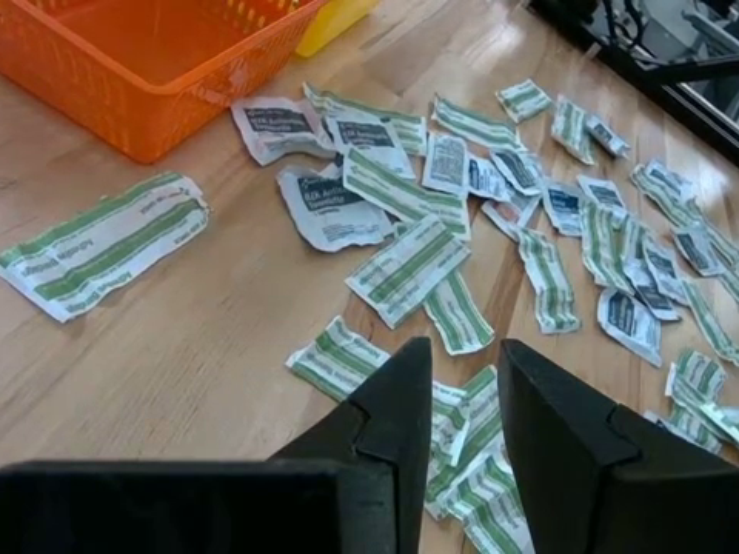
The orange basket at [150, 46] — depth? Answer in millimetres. 277 mm
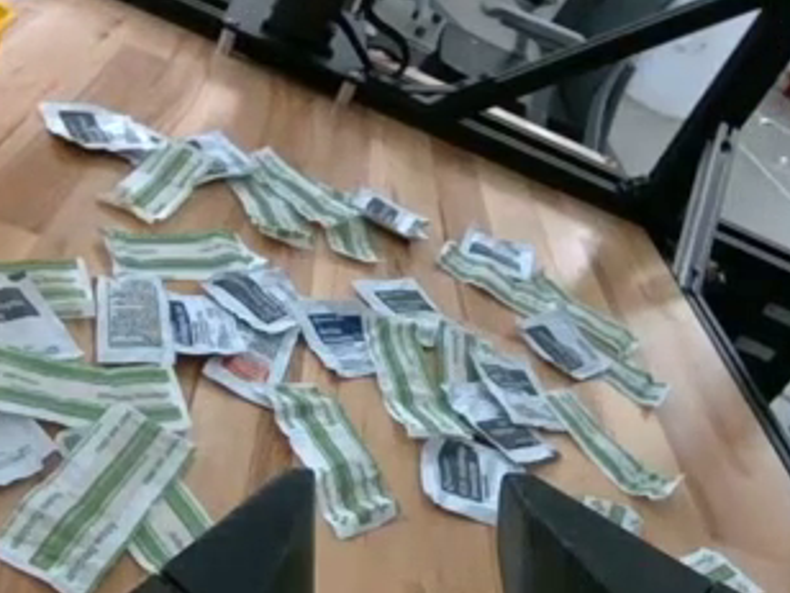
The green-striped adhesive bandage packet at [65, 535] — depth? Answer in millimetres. 269 mm
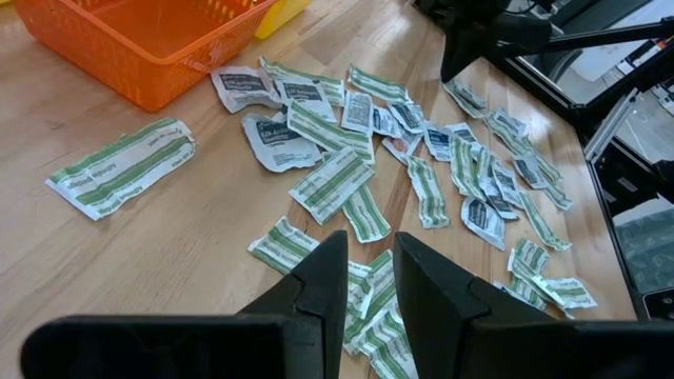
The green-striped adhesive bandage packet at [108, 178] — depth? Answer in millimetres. 197 mm
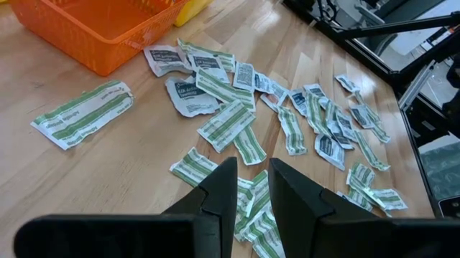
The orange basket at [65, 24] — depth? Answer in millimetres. 187 mm
